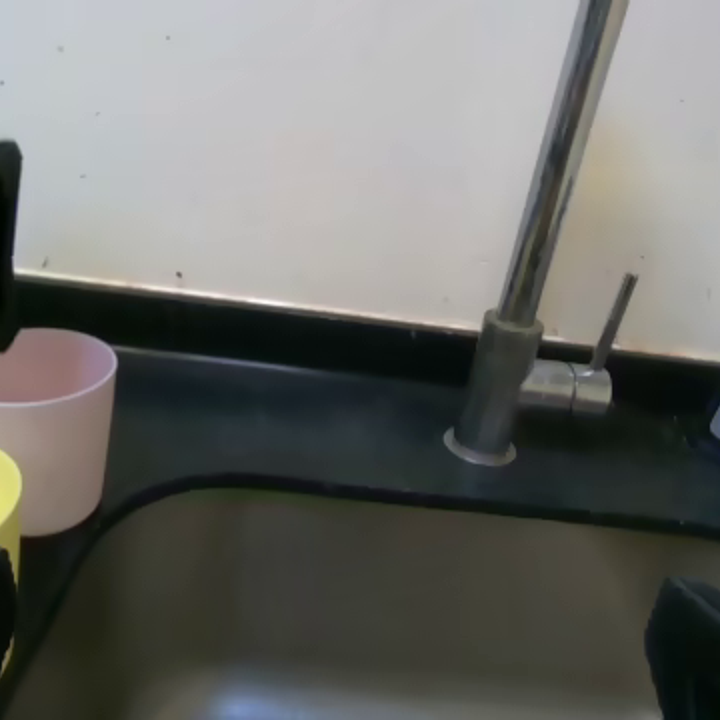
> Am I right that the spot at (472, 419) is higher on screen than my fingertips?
Yes
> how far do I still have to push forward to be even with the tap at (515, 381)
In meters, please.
~0.29 meters
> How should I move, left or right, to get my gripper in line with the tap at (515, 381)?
Right
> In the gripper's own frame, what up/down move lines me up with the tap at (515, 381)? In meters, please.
0.13 meters down
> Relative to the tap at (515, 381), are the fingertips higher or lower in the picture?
Lower
